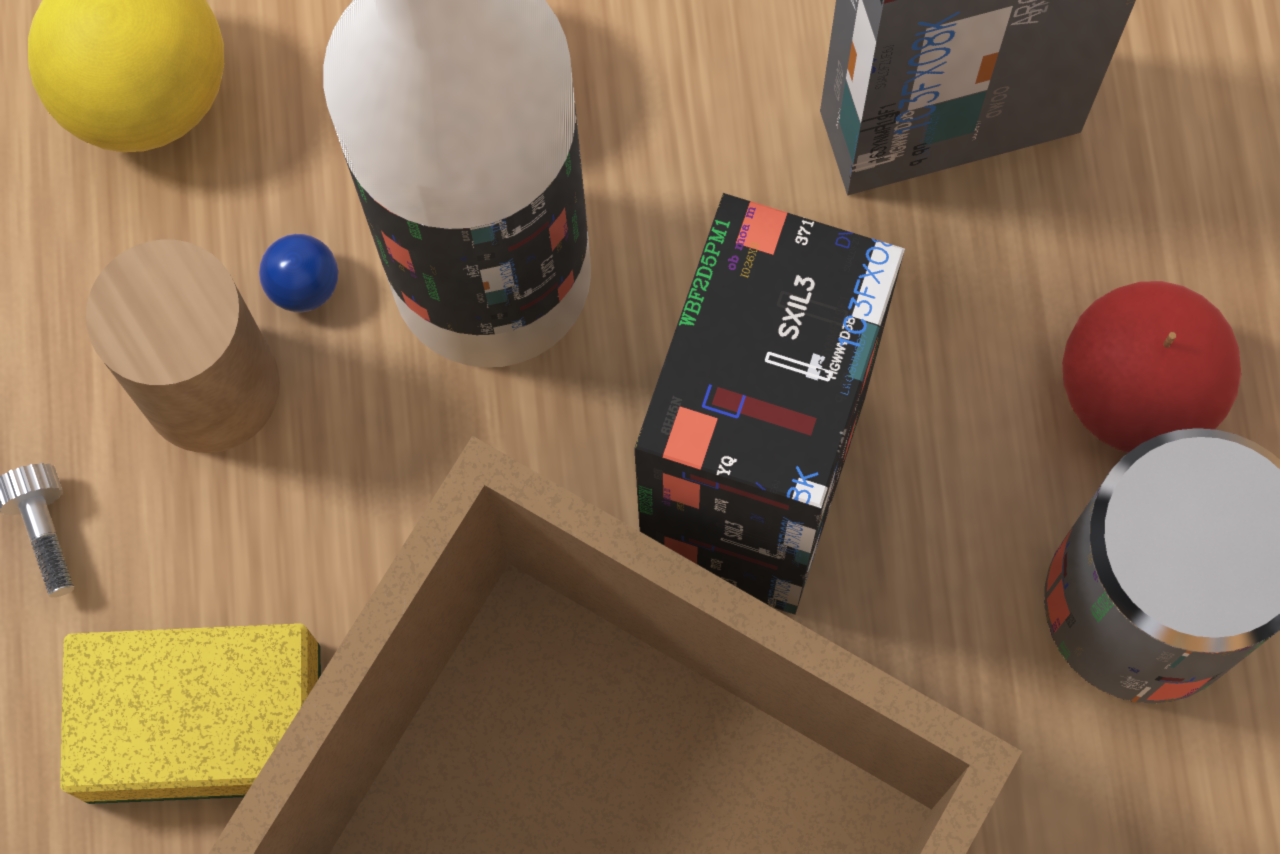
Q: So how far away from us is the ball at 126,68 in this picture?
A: 878 millimetres.
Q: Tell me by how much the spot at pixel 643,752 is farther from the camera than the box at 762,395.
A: 134 millimetres.
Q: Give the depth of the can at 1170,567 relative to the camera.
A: 779 millimetres.
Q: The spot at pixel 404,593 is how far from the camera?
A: 770 millimetres.
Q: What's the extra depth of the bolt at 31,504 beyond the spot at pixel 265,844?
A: 128 millimetres.
